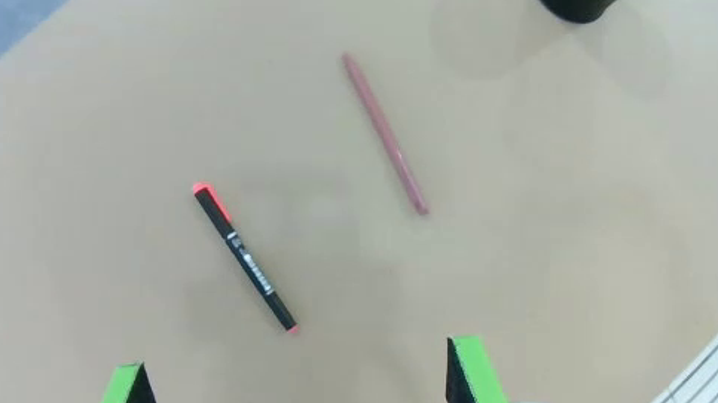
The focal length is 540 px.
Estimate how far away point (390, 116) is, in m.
0.418
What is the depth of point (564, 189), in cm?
40.7
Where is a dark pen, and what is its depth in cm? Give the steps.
Position in the image: (246, 258)
Endpoints: (198, 184), (292, 329)
Size in pixels = sqrt((292 - 198)^2 + (329 - 184)^2) = 173 px
Real size ≈ 13.3 cm
Depth = focal length * real size / size in pixels = 540 * 13.3 / 173 = 41.5 cm
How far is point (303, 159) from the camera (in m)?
0.421
